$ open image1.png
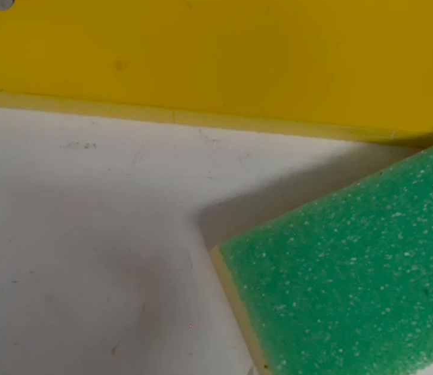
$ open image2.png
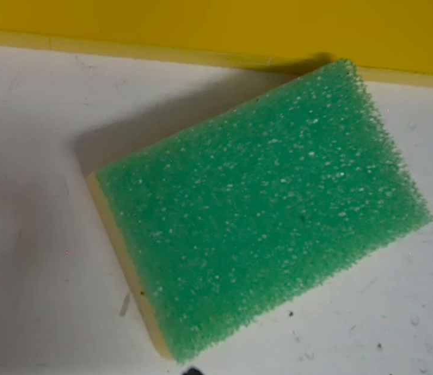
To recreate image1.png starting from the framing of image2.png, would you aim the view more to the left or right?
left
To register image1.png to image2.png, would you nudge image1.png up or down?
up
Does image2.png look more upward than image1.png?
no
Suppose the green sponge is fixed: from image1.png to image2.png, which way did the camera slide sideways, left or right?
right
